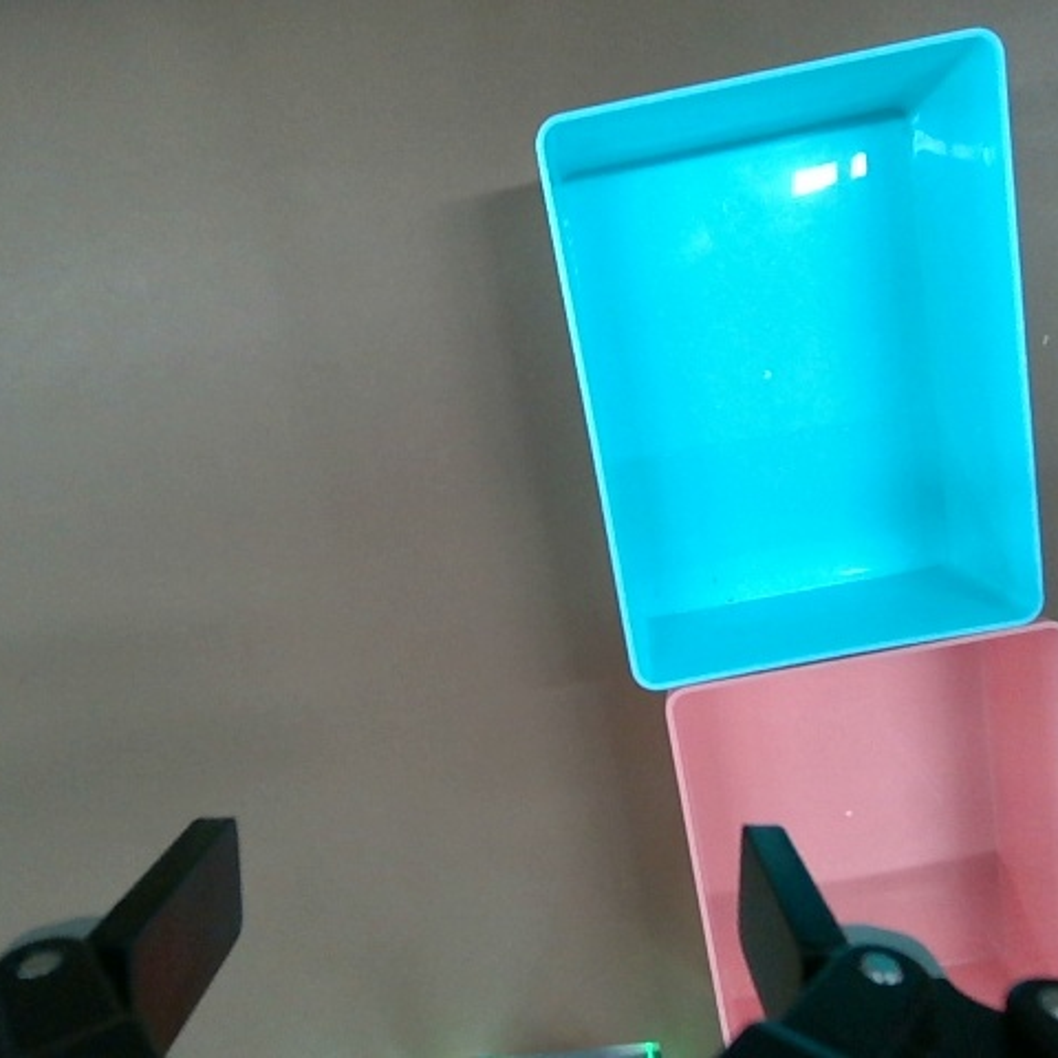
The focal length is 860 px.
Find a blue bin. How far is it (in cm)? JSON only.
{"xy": [785, 243], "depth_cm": 53.8}
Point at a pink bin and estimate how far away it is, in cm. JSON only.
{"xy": [918, 770], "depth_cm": 61.3}
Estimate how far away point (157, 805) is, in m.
0.627
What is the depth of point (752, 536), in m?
0.580
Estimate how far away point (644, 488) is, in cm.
57.3
